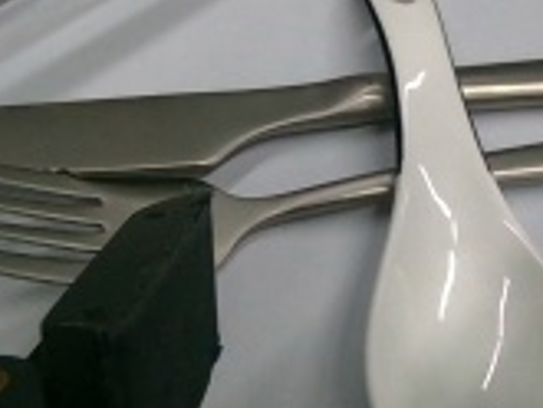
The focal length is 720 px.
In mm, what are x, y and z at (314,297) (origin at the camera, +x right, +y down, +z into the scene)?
(8, 18, 134)

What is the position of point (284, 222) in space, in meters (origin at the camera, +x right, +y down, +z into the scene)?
(0.003, 0.004, 0.142)

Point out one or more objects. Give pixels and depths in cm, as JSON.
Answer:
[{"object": "steel fork", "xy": [320, 195], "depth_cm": 14.2}, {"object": "white ceramic spoon", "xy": [485, 360], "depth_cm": 12.0}, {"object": "steel knife", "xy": [70, 133], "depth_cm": 14.7}]

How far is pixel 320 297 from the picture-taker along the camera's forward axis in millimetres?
134

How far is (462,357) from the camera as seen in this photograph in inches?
4.74

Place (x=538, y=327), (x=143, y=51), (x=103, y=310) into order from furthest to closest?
(x=143, y=51), (x=538, y=327), (x=103, y=310)

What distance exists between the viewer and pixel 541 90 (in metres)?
0.16

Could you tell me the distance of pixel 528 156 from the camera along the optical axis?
14.7 centimetres

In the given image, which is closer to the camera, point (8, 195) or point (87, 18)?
point (8, 195)

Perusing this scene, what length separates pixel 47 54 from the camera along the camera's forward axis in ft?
0.55

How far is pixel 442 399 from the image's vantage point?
117 mm

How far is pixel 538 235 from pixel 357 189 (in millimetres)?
39

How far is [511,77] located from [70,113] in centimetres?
9.6

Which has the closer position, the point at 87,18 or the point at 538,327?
the point at 538,327

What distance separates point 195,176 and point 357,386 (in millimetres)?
52

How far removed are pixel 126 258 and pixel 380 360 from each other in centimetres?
5.2

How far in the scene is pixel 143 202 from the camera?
14.0cm

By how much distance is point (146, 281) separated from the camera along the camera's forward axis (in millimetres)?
78
